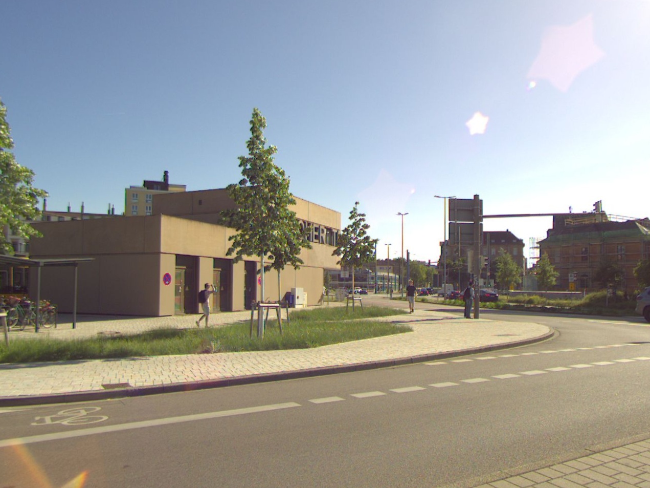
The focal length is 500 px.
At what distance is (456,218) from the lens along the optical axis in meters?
26.7

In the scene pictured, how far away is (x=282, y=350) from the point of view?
10.6 metres

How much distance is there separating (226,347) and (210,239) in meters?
15.9

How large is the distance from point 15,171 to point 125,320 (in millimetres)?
9955

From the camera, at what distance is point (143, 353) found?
10.6 meters

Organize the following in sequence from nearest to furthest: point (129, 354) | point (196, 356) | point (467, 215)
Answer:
point (196, 356), point (129, 354), point (467, 215)

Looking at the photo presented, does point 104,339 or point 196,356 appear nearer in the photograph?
point 196,356

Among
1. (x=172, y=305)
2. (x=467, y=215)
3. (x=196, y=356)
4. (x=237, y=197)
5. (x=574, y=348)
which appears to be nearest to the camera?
(x=196, y=356)

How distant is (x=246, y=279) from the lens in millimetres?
30883

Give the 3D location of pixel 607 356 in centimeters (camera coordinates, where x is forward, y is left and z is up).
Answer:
(1014, -570, -218)

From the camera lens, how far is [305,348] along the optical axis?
36.3 ft

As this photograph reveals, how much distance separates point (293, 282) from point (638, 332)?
23147 mm

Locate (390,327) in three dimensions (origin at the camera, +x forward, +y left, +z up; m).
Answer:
(16.79, -2.20, -2.69)

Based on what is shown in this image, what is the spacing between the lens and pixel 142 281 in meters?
23.3

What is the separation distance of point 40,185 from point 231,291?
1719 cm

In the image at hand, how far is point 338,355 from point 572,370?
408 centimetres

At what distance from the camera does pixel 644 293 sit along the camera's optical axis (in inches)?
962

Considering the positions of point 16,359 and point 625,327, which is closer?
point 16,359

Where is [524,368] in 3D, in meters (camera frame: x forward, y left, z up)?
(8.66, -3.46, -2.08)

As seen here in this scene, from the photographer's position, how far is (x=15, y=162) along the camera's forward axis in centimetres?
1155

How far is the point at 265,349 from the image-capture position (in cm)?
1103

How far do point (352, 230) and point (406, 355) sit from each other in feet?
56.4

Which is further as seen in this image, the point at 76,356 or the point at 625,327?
the point at 625,327
